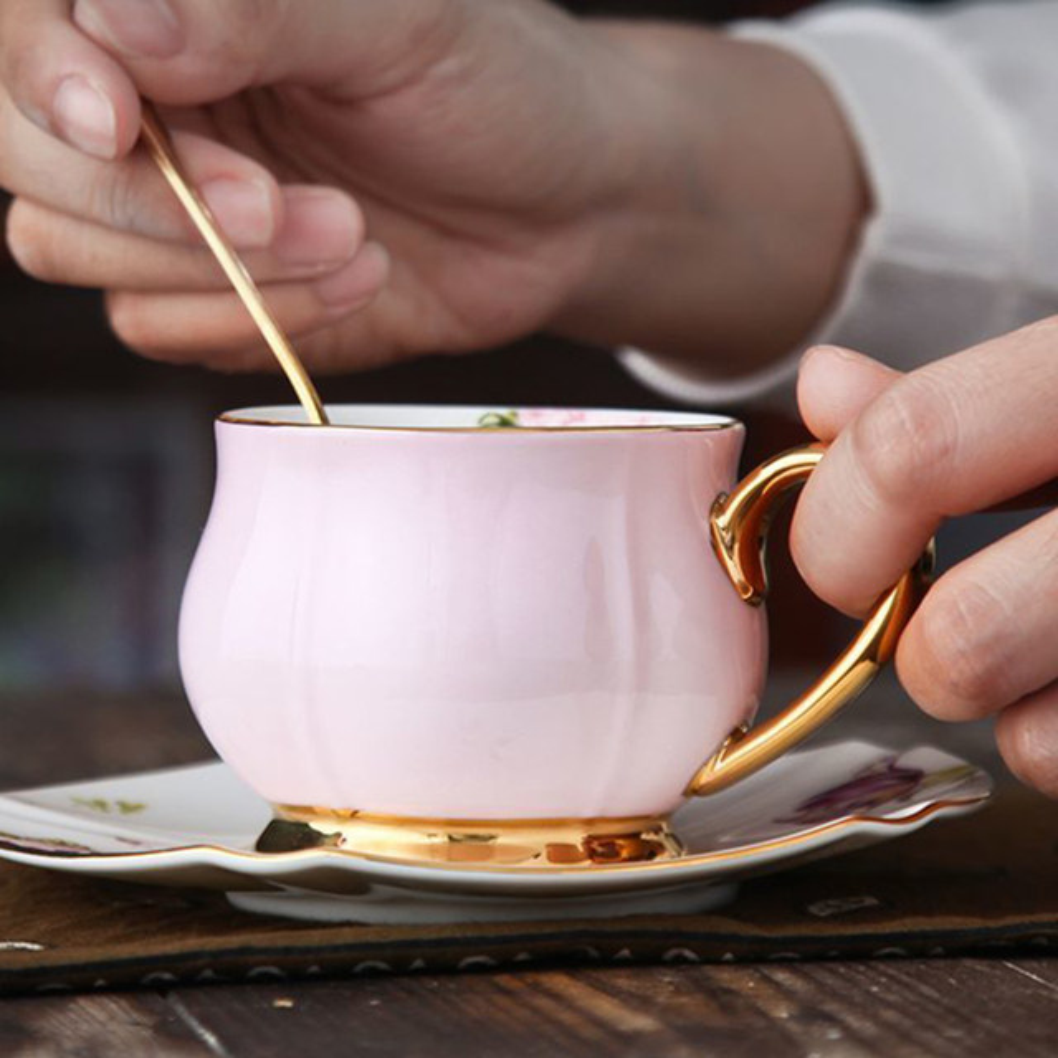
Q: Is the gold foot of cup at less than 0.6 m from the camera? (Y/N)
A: Y
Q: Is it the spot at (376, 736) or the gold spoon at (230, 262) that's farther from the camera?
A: the gold spoon at (230, 262)
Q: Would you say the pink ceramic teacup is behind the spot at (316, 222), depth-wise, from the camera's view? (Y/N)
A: N
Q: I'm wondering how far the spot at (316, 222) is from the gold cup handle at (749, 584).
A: 0.182 m
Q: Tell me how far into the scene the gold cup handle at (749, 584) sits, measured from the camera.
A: 0.423 m
